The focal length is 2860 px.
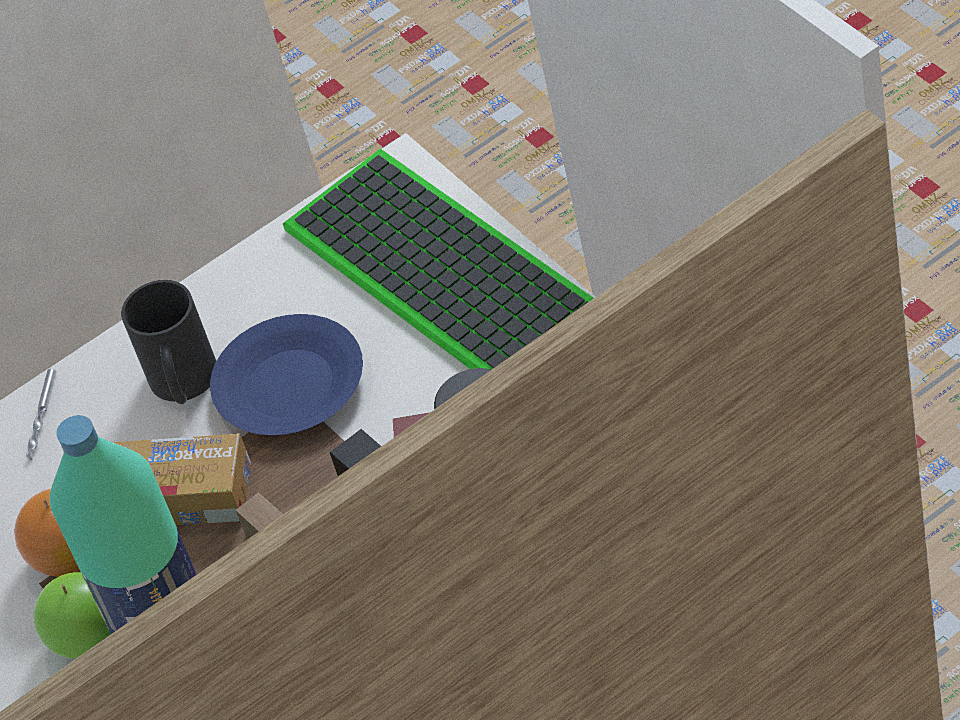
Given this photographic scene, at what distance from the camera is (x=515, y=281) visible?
2698mm

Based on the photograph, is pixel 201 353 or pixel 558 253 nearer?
pixel 201 353

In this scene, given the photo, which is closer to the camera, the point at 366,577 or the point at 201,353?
the point at 366,577

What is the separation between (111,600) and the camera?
238.4 cm

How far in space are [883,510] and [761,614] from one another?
0.134m

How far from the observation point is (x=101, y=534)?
7.579 feet

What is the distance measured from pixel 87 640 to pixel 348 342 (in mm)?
396

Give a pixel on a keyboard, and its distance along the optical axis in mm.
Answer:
(434, 262), 2732 mm

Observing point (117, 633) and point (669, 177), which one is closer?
point (117, 633)

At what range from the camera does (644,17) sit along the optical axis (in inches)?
105.53

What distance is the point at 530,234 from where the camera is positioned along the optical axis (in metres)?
3.997

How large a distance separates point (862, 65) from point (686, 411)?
0.447m

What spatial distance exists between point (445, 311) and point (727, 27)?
1.266ft

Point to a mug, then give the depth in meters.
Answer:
(169, 340), 2.633 meters

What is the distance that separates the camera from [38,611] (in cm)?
248.8

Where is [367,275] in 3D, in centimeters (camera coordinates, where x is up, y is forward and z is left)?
(8.1, 274.0, 10.8)

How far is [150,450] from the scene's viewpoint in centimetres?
260.3

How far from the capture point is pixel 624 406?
6.631ft

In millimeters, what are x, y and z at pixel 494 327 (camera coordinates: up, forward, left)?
(30, 2665, -14)
